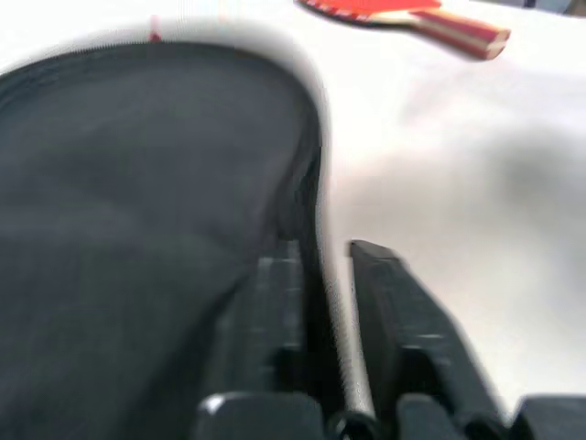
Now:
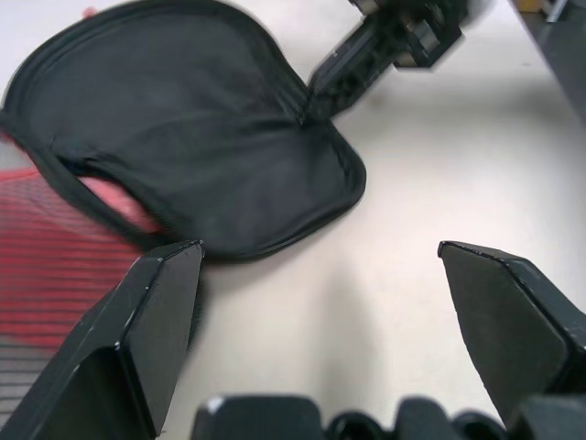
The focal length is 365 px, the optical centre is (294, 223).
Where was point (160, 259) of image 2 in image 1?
on the gripper
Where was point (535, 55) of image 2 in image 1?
out of view
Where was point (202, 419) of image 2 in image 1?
on the gripper
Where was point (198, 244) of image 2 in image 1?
on the gripper
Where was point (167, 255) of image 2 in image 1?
on the gripper
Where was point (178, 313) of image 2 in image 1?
on the gripper
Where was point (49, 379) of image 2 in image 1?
on the gripper
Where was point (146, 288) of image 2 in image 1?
on the gripper
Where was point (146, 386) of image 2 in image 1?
on the gripper
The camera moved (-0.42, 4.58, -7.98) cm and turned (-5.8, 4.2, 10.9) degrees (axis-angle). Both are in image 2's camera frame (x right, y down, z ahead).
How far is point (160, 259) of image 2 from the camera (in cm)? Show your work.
Match in image 1: it moves with the camera, so can't triangulate
Depth ≈ 7.7 cm
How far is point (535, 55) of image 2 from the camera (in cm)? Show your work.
Match in image 1: out of view, so can't triangulate
Depth ≈ 30.6 cm
